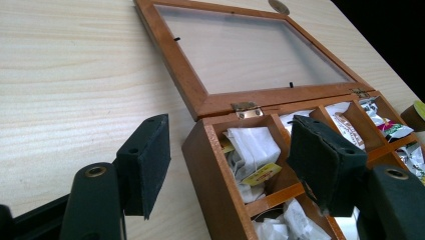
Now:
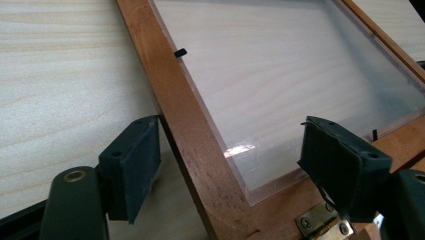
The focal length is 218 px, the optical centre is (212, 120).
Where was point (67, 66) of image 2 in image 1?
[116, 48]
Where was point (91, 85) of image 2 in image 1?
[128, 58]
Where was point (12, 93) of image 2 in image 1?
[90, 57]
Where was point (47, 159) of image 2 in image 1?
[106, 87]
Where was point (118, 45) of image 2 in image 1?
[143, 41]
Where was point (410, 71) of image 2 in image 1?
[335, 64]
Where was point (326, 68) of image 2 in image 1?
[279, 65]
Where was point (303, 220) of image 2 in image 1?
[235, 104]
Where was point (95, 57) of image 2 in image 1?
[130, 45]
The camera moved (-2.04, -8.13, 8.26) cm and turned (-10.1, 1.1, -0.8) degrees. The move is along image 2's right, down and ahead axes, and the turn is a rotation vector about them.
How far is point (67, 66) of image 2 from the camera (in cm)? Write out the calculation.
Same point in image 1: (116, 48)
Lens distortion: small
Without the rotation = (116, 48) rotated by (10.1, -1.1, 0.8) degrees = (104, 0)
Shift in y = 0 - 66 = -66 px
Pixels from centre = 0 - 120 = -120 px
Depth = (focal length * move down - pixels from centre * move ahead) / shift = (218 * (-8.13) - (-120) * 8.26) / (-66) = (-1772.34 - (-991.2)) / (-66) = -781.14 / (-66) = 11.8 cm
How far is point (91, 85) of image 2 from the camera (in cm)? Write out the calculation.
Same point in image 1: (128, 58)
Lens distortion: small
Without the rotation = (128, 58) rotated by (10.1, -1.1, 0.8) degrees = (118, 12)
Shift in y = 12 - 85 = -73 px
Pixels from centre = 12 - 120 = -108 px
Depth = (focal length * move down - pixels from centre * move ahead) / shift = (218 * (-8.13) - (-108) * 8.26) / (-73) = (-1772.34 - (-892.08)) / (-73) = -880.26 / (-73) = 12.1 cm
